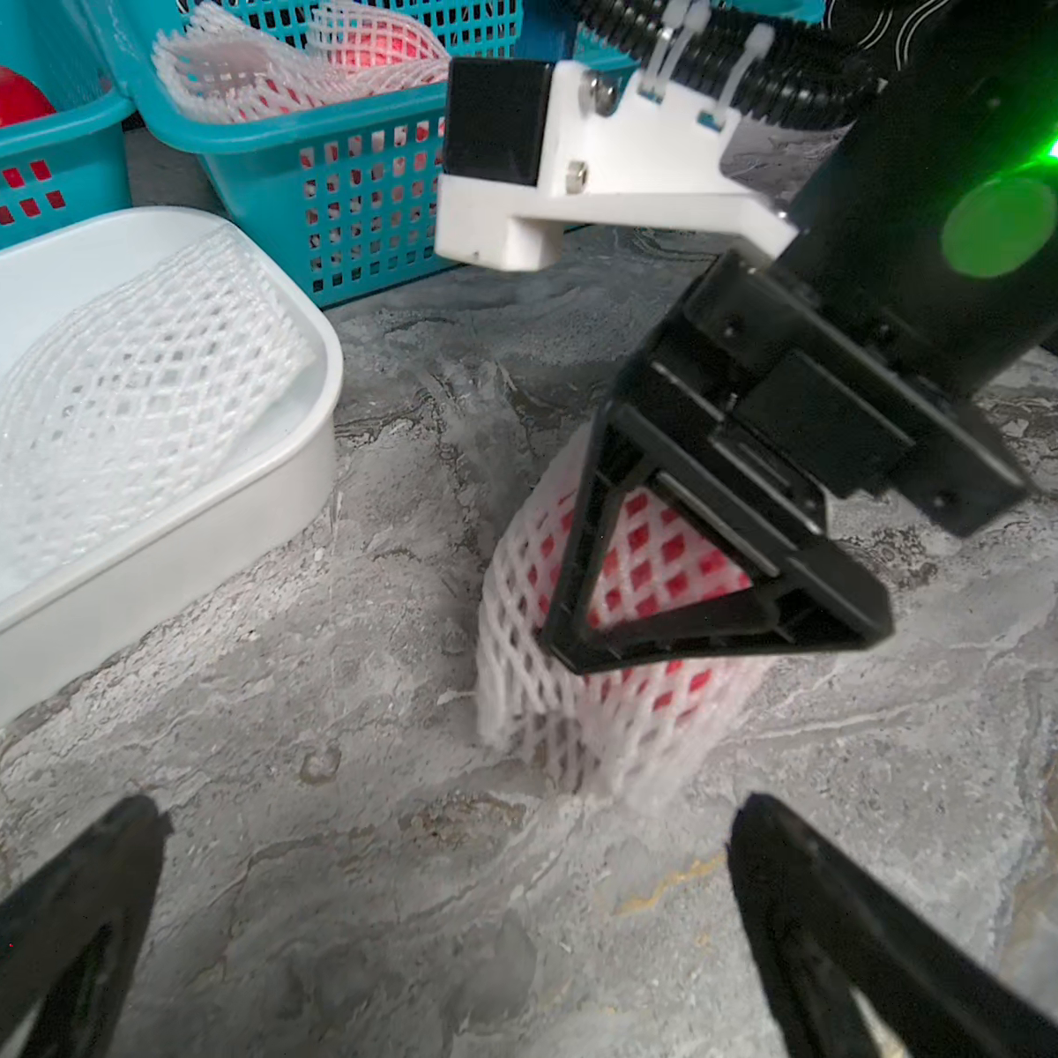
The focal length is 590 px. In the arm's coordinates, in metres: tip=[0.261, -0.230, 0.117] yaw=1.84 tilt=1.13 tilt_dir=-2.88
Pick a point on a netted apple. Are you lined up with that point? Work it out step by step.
Netted apple: pixel (608, 724)
Spot straight below the gripper: (442, 907)
Error right in the image ≈ 0.046 m
Error up in the image ≈ 0.037 m
Image right, in the arm's axes = (cos(yaw), sin(yaw)) = (cos(1.84), sin(1.84)) = (-0.266, 0.964)
Image up, in the arm's axes = (-sin(yaw), cos(yaw)) = (-0.964, -0.266)
Move = error right × image right + error up × image up = 0.046 × (-0.266, 0.964) + 0.037 × (-0.964, -0.266) = (-0.048, 0.035) m
Target = tip + move = (0.261, -0.230) + (-0.048, 0.035) = (0.213, -0.195) m
Length of the move = √((-0.048)² + 0.035²) = 0.059 m
Lined up (within 0.02 m)? 0.059 ≥ 0.02, so no
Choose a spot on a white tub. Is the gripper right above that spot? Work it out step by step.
White tub: pixel (205, 512)
Spot straight below the gripper: (442, 907)
Error right in the image ≈ -0.078 m
Error up in the image ≈ 0.094 m
Image right, in the arm's axes = (cos(yaw), sin(yaw)) = (cos(1.84), sin(1.84)) = (-0.266, 0.964)
Image up, in the arm's axes = (-sin(yaw), cos(yaw)) = (-0.964, -0.266)
Move = error right × image right + error up × image up = -0.078 × (-0.266, 0.964) + 0.094 × (-0.964, -0.266) = (-0.070, -0.100) m
Target = tip + move = (0.261, -0.230) + (-0.070, -0.100) = (0.191, -0.330) m
Length of the move = √((-0.070)² + (-0.100)²) = 0.122 m
Lined up (within 0.02 m)? 0.122 ≥ 0.02, so no
